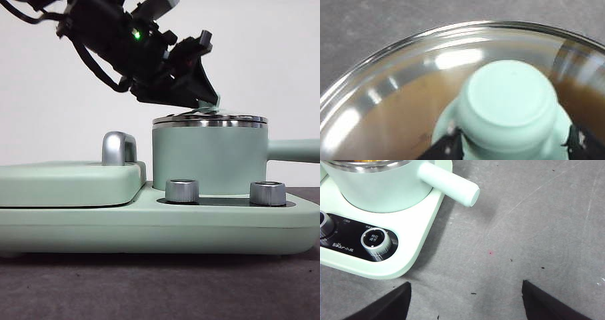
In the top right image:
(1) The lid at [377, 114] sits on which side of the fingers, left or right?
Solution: To center on the lid at [377, 114], the arm must translate left.
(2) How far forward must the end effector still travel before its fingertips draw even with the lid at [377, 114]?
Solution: The lid at [377, 114] lies ahead of the gripper tips, along the gripper axis, by 5 centimetres.
